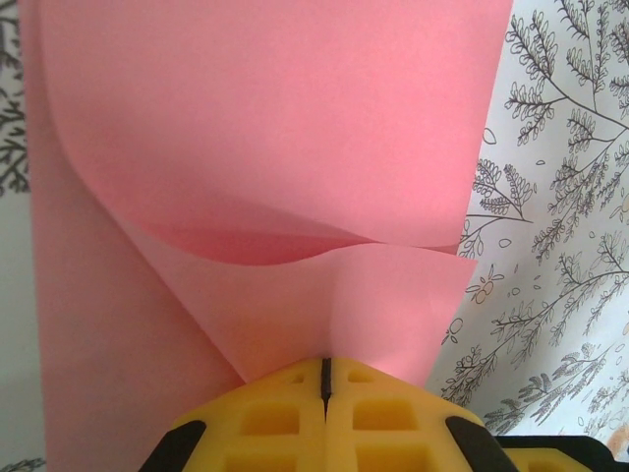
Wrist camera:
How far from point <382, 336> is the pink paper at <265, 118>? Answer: The distance is about 63 mm.
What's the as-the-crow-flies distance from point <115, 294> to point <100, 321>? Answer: About 5 mm apart.
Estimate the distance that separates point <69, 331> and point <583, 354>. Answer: Close to 217 mm.
